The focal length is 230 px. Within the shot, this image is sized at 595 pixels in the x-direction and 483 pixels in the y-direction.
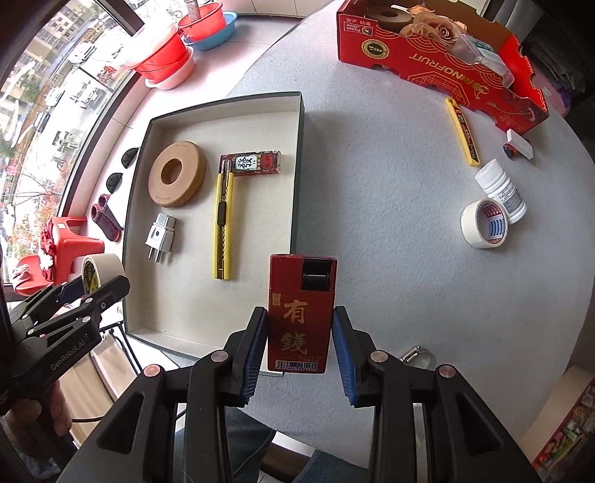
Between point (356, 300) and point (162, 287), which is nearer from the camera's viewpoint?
point (356, 300)

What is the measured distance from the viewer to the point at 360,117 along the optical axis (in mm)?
224

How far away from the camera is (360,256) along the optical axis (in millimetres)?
220

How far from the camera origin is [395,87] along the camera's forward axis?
219 millimetres

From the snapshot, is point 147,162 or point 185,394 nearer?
point 185,394

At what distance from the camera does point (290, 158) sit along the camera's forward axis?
8.98 inches

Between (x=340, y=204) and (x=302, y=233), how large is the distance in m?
0.049

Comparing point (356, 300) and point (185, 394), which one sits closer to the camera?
point (185, 394)

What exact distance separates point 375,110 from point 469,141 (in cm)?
12.5

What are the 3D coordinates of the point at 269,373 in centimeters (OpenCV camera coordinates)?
(-2.9, 11.1, 19.1)

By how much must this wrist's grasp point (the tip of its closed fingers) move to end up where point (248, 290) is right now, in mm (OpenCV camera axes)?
(-54, 1, 100)

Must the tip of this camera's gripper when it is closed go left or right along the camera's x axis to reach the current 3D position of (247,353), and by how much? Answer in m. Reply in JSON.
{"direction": "left", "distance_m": 0.021}

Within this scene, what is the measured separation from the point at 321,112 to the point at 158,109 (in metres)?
1.213

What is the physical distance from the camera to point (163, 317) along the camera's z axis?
241 millimetres

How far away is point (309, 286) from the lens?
0.111 meters

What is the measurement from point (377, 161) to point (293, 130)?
0.318ft

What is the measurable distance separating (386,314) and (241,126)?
0.263 meters

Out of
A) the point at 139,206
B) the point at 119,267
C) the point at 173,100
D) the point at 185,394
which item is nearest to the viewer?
the point at 185,394

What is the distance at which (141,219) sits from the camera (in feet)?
0.782

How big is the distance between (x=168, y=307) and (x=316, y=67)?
0.365 m

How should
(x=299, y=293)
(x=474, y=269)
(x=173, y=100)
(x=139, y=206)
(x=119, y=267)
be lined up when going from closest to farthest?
1. (x=299, y=293)
2. (x=119, y=267)
3. (x=474, y=269)
4. (x=139, y=206)
5. (x=173, y=100)

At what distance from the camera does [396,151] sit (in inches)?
8.58

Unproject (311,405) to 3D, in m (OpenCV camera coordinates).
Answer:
(0.013, 0.174, 0.221)

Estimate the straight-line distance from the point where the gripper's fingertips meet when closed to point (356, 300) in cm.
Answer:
10.6

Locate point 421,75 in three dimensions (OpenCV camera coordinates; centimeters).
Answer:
(15.3, -22.6, 19.4)

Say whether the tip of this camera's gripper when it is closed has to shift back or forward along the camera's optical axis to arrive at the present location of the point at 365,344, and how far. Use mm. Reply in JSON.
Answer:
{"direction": "back", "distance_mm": 45}

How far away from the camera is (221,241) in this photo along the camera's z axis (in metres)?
0.222
